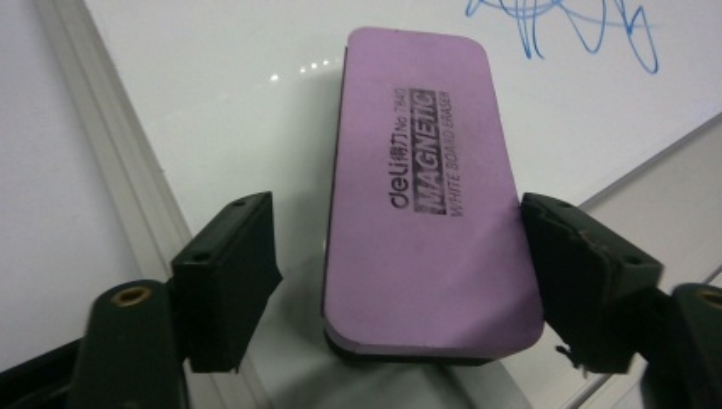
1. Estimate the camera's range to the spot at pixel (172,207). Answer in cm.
12.3 cm
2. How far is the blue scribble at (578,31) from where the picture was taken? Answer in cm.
19.9 cm
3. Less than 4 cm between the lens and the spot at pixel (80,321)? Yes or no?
no
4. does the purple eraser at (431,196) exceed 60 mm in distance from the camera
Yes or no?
yes
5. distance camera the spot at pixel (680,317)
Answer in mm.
58 mm
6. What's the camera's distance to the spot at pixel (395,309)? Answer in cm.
8.0 cm
